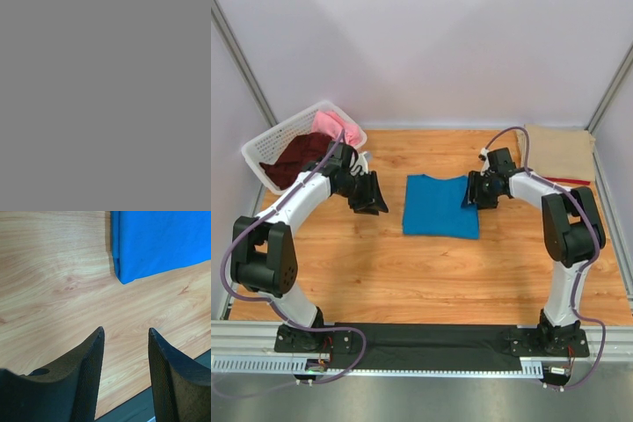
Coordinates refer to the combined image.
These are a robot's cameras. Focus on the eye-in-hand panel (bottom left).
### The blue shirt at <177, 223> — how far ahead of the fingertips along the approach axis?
Approx. 15.0 cm.

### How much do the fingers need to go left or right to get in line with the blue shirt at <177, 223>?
5.9 cm right.

